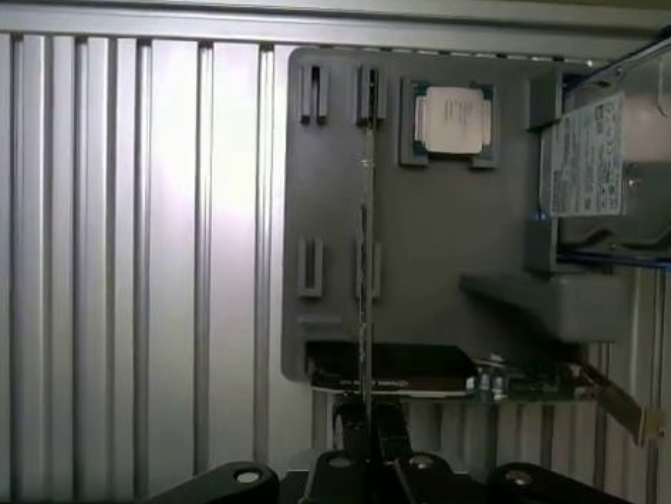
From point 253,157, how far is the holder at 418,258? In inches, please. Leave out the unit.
4.9
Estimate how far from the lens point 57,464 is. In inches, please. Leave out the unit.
13.9
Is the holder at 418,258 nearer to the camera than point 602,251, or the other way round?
point 602,251
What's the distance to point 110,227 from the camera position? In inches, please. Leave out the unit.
14.0
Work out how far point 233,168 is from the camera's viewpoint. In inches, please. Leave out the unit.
14.2
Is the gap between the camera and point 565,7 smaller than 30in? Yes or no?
Yes.
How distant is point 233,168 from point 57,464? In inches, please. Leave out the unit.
8.8
